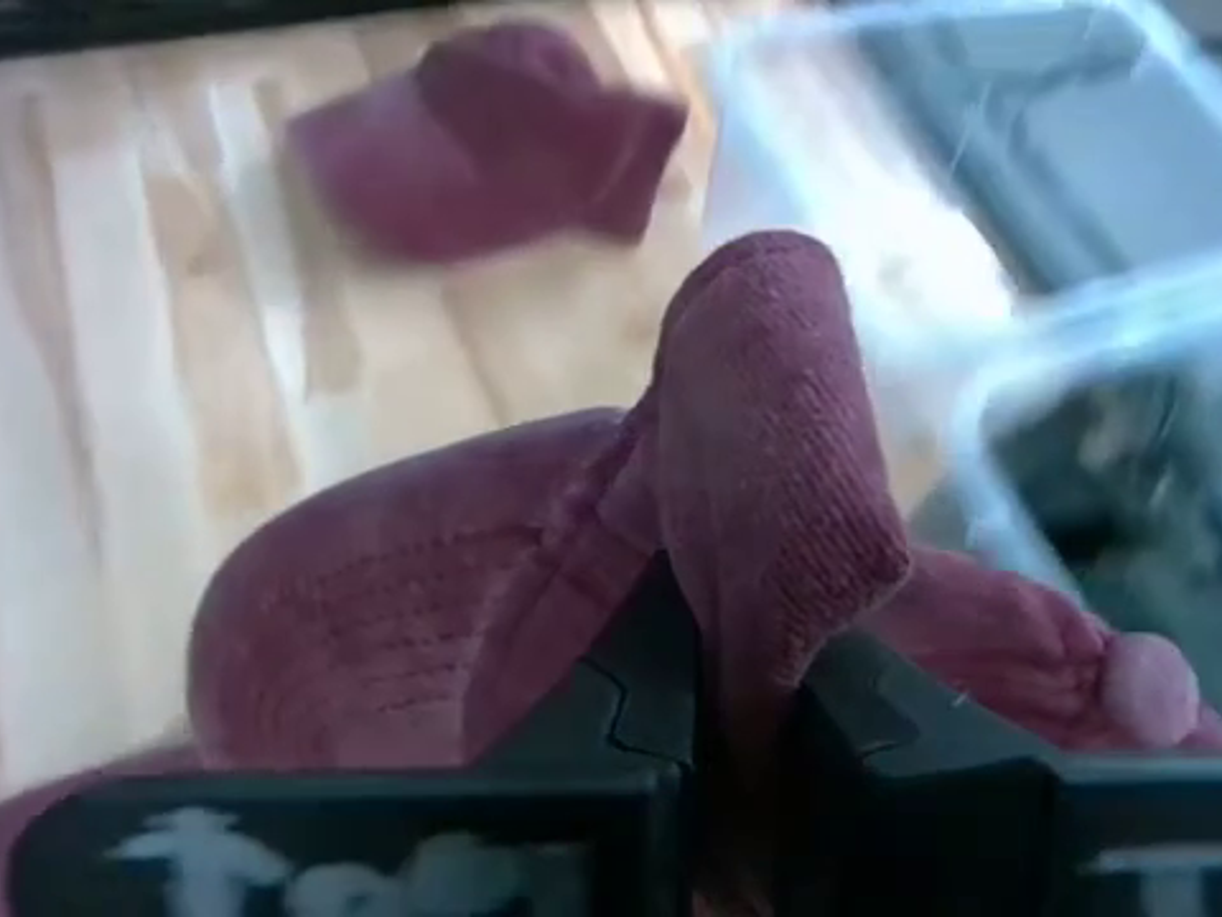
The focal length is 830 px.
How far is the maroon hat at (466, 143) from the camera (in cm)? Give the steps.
Real span ≈ 20.4 cm
Edges: (300, 160), (683, 121)
Apparent span = sqrt((683 - 300)^2 + (160 - 121)^2) = 385 px
Depth = focal length * real span / apparent span = 830 * 20.4 / 385 = 44.0 cm
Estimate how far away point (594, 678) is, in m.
0.071
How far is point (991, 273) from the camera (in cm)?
52.5
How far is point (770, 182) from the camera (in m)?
0.338
